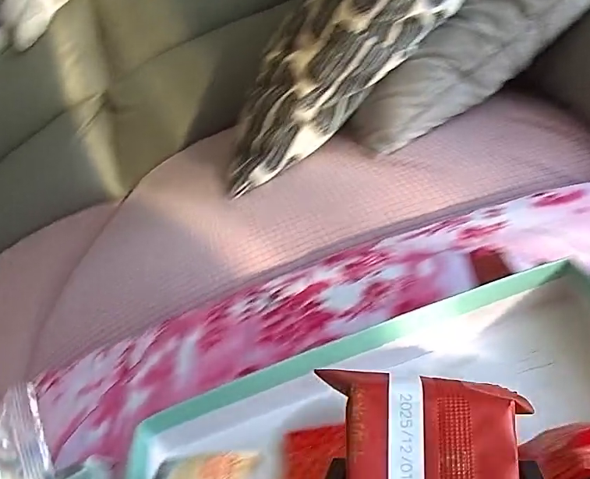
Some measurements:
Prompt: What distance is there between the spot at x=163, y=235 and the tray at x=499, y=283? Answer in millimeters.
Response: 407mm

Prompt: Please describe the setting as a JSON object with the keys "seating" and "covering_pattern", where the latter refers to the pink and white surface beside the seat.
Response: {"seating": "sofa with cushions", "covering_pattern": "floral or mottled"}

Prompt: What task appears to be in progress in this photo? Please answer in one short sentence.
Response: A gripper appears to be picking up or placing a red packet at an open box.

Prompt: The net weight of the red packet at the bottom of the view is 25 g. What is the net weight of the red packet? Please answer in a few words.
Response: 25 g

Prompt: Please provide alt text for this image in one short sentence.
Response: A red packet is held above a green-rimmed box, with a cushioned sofa in the background.

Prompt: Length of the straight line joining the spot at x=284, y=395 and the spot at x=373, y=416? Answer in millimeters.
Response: 186mm

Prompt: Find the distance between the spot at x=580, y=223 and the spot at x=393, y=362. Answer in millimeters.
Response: 180mm

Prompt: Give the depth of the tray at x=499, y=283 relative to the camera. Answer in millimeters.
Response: 258mm

